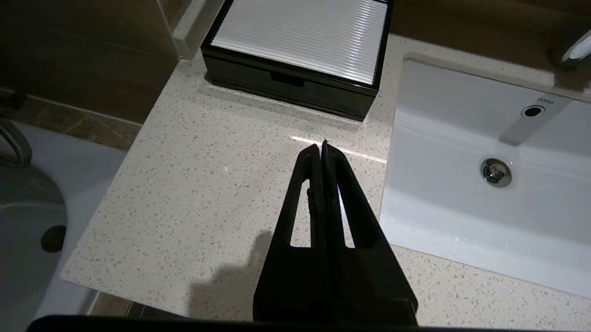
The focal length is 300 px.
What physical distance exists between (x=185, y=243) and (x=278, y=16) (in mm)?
295

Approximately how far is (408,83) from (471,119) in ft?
0.461

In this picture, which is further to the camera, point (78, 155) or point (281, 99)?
point (78, 155)

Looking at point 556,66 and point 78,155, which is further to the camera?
point 78,155

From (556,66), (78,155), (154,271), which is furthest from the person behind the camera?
(78,155)

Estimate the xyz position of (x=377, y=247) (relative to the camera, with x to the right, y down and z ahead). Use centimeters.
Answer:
(2.3, 2.2, 8.4)

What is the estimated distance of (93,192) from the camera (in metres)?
0.595

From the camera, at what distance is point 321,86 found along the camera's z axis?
1.169 feet

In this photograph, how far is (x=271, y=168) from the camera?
368 millimetres

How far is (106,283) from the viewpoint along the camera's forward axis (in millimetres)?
310

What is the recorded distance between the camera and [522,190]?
530mm

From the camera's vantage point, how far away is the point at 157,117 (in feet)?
1.273

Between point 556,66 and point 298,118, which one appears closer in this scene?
point 298,118

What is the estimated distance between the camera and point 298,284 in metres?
0.074

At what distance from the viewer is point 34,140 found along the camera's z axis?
629mm

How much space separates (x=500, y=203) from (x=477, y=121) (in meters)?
0.150

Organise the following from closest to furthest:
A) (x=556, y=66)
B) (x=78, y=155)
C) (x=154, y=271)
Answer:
(x=154, y=271)
(x=556, y=66)
(x=78, y=155)

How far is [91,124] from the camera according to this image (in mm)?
686

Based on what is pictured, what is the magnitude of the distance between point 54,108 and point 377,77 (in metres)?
0.752

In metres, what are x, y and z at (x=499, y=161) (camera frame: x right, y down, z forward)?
(0.381, -0.017, 0.555)

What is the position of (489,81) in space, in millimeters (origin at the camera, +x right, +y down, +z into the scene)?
(303, -139, 466)

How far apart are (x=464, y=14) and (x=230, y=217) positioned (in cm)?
48.8

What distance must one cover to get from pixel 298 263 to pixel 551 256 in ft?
1.923
